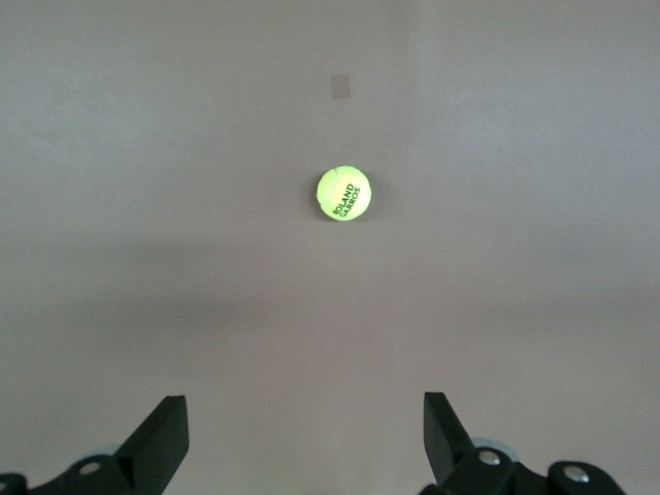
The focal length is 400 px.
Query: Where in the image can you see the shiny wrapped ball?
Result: No shiny wrapped ball in view, so I can't say.
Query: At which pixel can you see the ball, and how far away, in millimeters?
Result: (343, 194), 483 mm
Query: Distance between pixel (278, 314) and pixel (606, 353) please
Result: 494 mm
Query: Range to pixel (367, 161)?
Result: 536 mm
